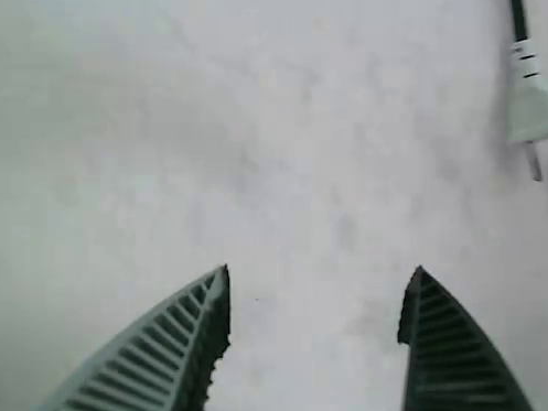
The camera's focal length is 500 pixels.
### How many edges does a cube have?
A cube has 12 edges.

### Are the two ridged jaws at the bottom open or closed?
The jaws are open, with a gap between them.

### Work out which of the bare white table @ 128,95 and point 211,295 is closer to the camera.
Point 211,295

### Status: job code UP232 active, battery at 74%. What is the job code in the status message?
The job code is UP232.

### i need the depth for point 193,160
20.6 cm

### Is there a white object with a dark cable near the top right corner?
Yes, a white object with a dark cable is near the top right corner.

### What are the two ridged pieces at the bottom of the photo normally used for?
Gripping and holding objects

